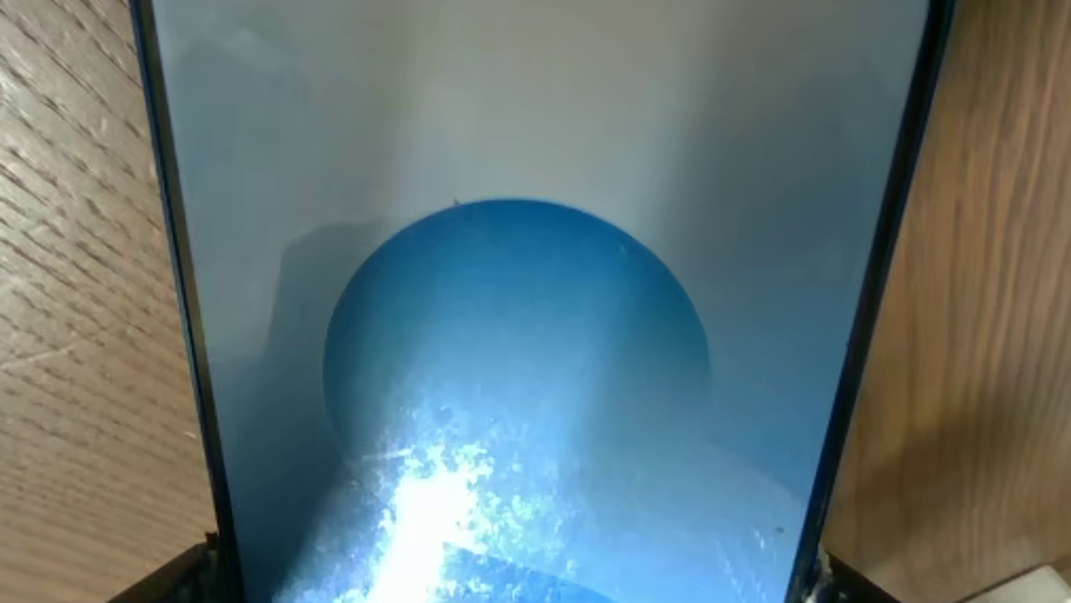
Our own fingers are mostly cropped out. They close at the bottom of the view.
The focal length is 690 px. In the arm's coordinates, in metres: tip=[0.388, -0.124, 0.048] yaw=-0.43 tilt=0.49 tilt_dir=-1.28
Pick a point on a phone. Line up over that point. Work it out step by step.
Phone: at (536, 178)
Going straight down, the gripper lands at: (512, 590)
Error right in the picture ≈ 0.009 m
Error up in the picture ≈ 0.053 m
Picture right, in the arm's axes = (cos(yaw), sin(yaw)) = (cos(-0.43), sin(-0.43)) = (0.909, -0.417)
Picture up, in the arm's axes = (-sin(yaw), cos(yaw)) = (0.417, 0.909)
Move = error right × picture right + error up × picture up = 0.009 × (0.909, -0.417) + 0.053 × (0.417, 0.909) = (0.030, 0.044) m
Target = tip + move = (0.388, -0.124) + (0.030, 0.044) = (0.418, -0.080) m
Length of the move = √(0.030² + 0.044²) = 0.053 m
Already lined up (within 0.02 m)? 0.053 ≥ 0.02, so no
